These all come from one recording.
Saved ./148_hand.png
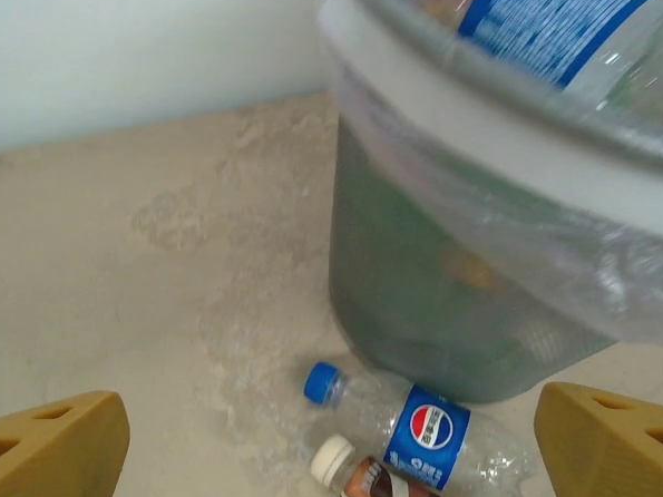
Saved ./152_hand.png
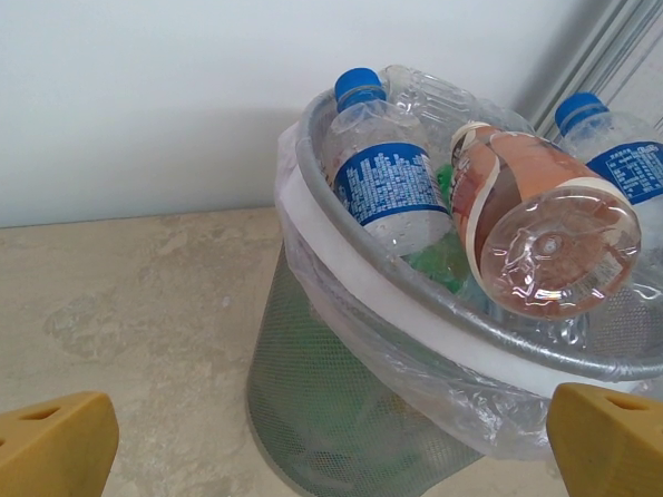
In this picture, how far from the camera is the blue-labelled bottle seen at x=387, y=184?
roughly 0.219 m
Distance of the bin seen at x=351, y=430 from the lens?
roughly 0.276 m
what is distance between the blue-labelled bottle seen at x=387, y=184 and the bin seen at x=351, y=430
roughly 0.159 m
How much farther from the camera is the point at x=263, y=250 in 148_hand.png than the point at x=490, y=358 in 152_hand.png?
0.231 m
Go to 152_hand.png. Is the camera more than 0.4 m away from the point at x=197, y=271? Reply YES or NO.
YES
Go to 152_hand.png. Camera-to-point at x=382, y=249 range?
roughly 0.189 m
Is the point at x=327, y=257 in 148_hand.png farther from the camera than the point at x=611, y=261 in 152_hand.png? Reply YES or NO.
YES
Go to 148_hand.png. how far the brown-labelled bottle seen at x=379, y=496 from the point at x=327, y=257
roughly 0.212 m
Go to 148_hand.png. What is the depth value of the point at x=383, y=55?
roughly 0.144 m
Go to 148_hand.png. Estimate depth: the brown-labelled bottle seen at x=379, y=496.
roughly 0.269 m
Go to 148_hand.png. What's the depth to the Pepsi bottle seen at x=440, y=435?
roughly 0.277 m
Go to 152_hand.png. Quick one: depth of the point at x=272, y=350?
roughly 0.327 m
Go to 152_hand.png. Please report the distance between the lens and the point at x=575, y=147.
roughly 0.282 m
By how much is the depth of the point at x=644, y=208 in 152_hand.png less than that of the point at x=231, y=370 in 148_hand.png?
0.107 m
